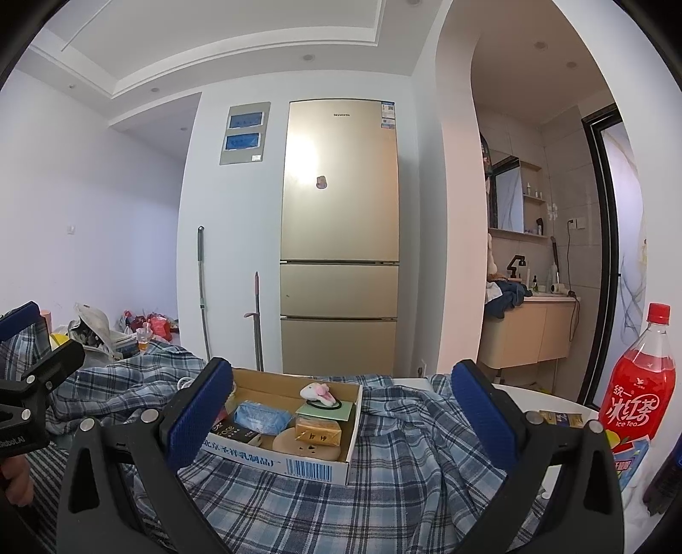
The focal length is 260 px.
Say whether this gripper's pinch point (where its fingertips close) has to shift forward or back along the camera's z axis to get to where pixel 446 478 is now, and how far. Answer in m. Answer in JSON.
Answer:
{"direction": "forward", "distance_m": 0.072}

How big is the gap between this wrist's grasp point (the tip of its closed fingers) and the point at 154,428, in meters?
0.09

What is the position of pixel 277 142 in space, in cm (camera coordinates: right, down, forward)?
(-42.5, -96.4, 156.4)

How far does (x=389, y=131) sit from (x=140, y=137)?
9.781ft

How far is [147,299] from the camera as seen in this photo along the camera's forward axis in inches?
102.81

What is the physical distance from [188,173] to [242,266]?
2.804 ft

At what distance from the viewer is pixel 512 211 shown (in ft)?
5.32

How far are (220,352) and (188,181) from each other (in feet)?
4.15

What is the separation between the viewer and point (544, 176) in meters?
1.51

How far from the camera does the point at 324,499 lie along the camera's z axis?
0.20 m

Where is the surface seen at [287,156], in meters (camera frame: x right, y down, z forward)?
(-0.239, -0.587, 1.082)

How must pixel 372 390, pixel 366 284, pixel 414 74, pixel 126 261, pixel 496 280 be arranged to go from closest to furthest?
pixel 372 390, pixel 366 284, pixel 496 280, pixel 414 74, pixel 126 261

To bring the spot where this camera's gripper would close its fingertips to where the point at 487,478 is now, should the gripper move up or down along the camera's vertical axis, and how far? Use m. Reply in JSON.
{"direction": "down", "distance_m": 0.159}

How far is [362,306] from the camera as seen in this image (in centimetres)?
113.1

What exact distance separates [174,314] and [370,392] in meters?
3.50

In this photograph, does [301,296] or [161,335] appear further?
[161,335]

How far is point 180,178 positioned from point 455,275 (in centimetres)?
366.3

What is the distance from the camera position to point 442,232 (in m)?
1.25

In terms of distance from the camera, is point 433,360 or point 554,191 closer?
point 433,360

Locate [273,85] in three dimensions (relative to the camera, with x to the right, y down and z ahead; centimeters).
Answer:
(-49.9, -150.7, 152.1)

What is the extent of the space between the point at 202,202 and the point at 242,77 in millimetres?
1107

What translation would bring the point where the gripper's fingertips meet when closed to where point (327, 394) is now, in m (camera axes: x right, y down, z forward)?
(-0.019, 0.129, 0.241)

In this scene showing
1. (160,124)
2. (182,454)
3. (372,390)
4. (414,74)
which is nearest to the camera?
(182,454)

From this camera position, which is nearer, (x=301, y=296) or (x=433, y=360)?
(x=301, y=296)

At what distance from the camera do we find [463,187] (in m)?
1.16

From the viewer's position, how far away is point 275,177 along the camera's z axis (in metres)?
1.59

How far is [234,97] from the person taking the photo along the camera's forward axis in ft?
5.00
